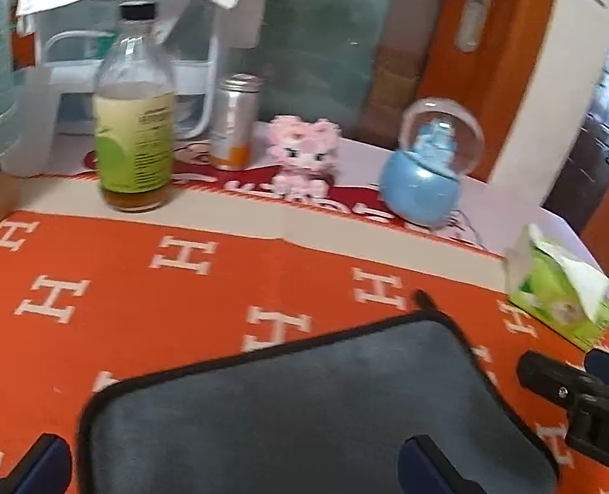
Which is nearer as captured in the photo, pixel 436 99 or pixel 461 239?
pixel 436 99

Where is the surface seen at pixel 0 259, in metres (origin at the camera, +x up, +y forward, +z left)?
(0.002, 0.260, 0.256)

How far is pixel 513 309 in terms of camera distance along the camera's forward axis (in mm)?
388

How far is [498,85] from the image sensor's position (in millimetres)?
590

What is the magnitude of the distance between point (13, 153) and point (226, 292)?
301mm

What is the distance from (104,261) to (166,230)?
0.066 meters

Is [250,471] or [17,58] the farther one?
[17,58]

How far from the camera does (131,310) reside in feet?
0.839

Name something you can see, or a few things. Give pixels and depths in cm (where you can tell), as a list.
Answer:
- glass bottle (136, 116)
- can (234, 122): 42.3 cm
- pink toy (303, 154): 41.7 cm
- grey towel (297, 469): 18.7 cm
- snow globe (430, 166): 42.8 cm

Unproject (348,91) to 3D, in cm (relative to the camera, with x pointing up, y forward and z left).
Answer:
(28.3, 66.3, -8.8)

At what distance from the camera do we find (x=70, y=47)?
1.233 ft

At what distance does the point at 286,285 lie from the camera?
316 millimetres

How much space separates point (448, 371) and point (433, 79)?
0.529 metres

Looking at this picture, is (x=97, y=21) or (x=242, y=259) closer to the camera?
(x=242, y=259)

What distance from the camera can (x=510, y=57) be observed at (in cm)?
55.4

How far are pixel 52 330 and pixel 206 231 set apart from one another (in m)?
0.165

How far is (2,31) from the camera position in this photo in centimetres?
22.0

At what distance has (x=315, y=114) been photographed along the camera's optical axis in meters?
0.691
